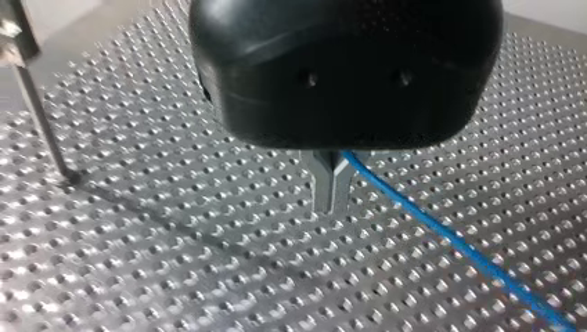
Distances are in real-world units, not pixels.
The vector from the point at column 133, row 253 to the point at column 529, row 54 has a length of 20.7 in.
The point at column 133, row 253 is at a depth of 11.0 in.
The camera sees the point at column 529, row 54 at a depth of 21.3 in.
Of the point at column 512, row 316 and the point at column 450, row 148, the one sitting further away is the point at column 450, row 148.
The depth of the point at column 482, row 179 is 14.6 in.
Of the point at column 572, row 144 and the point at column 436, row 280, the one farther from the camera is the point at column 572, row 144.
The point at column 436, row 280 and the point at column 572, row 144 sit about 9.5 in from each other.
